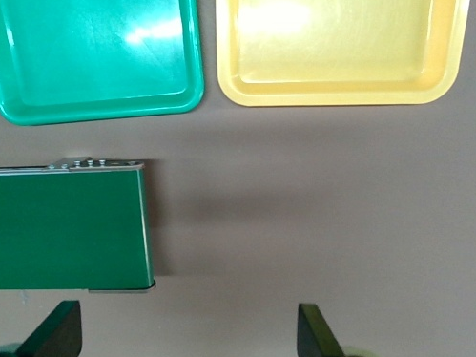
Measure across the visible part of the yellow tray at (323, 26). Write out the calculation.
Actual span ≈ 26.8 cm
Edges: (217, 26), (465, 26)
Span in pixels = 465 - 217 = 248 px
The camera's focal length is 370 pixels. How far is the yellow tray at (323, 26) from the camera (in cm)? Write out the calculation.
Distance = focal length * actual span / span in pixels = 370 * 26.8 / 248 = 40.0 cm
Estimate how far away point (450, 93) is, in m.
0.43
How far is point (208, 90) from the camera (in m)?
0.45
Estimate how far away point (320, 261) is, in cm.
50.4
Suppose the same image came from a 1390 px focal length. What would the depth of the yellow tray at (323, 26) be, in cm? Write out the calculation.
Distance = focal length * actual span / span in pixels = 1390 * 26.8 / 248 = 150.2 cm
